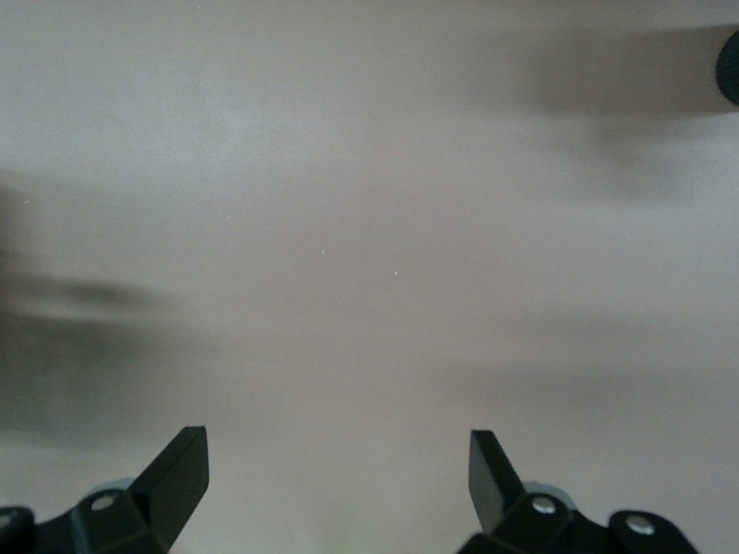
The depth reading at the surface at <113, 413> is 64 centimeters.
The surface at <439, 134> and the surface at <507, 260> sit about 18 centimeters from each other.
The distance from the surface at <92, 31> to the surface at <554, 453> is 81 centimeters.
